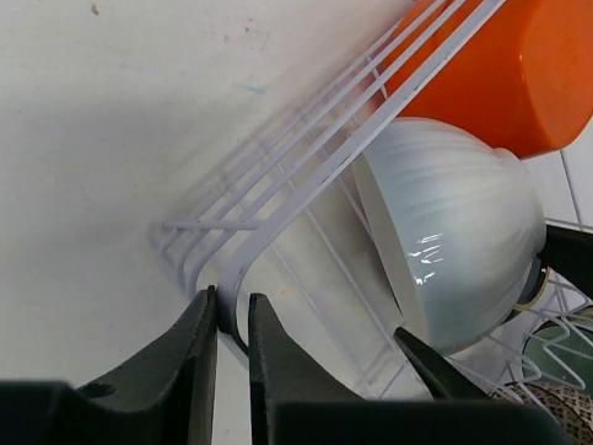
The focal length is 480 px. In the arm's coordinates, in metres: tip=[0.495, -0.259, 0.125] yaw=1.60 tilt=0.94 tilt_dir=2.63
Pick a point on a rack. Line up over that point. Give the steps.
Rack: at (238, 212)
Going straight down, the gripper lands at: (120, 260)
Gap right in the picture ≈ 0.068 m
Gap up in the picture ≈ 0.023 m
Picture right, in the arm's axes = (cos(yaw), sin(yaw)) = (cos(1.60), sin(1.60)) = (-0.029, 1.000)
Picture up, in the arm's axes = (-sin(yaw), cos(yaw)) = (-1.000, -0.029)
Move = gap right × picture right + gap up × picture up = 0.068 × (-0.029, 1.000) + 0.023 × (-1.000, -0.029) = (-0.025, 0.067) m
Goal = tip + move = (0.495, -0.259) + (-0.025, 0.067) = (0.470, -0.192) m
Length of the move = √((-0.025)² + 0.067²) = 0.072 m
Lined up to begin with (within 0.02 m)? 0.072 ≥ 0.02, so no
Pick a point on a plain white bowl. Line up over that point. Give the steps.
Plain white bowl: at (451, 204)
Going straight down, the gripper lands at: (120, 260)
Gap right in the picture ≈ 0.087 m
Gap up in the picture ≈ 0.030 m
Picture right, in the arm's axes = (cos(yaw), sin(yaw)) = (cos(1.60), sin(1.60)) = (-0.029, 1.000)
Picture up, in the arm's axes = (-sin(yaw), cos(yaw)) = (-1.000, -0.029)
Move = gap right × picture right + gap up × picture up = 0.087 × (-0.029, 1.000) + 0.030 × (-1.000, -0.029) = (-0.033, 0.086) m
Goal = tip + move = (0.495, -0.259) + (-0.033, 0.086) = (0.462, -0.173) m
Length of the move = √((-0.033)² + 0.086²) = 0.092 m
Lined up to begin with (within 0.02 m)? 0.092 ≥ 0.02, so no
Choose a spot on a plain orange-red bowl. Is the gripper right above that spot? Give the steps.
Plain orange-red bowl: at (524, 85)
Going straight down, the gripper lands at: (120, 260)
Gap right in the picture ≈ 0.169 m
Gap up in the picture ≈ 0.087 m
Picture right, in the arm's axes = (cos(yaw), sin(yaw)) = (cos(1.60), sin(1.60)) = (-0.029, 1.000)
Picture up, in the arm's axes = (-sin(yaw), cos(yaw)) = (-1.000, -0.029)
Move = gap right × picture right + gap up × picture up = 0.169 × (-0.029, 1.000) + 0.087 × (-1.000, -0.029) = (-0.092, 0.166) m
Goal = tip + move = (0.495, -0.259) + (-0.092, 0.166) = (0.403, -0.093) m
Length of the move = √((-0.092)² + 0.166²) = 0.190 m
Lined up (within 0.02 m)? 0.190 ≥ 0.02, so no
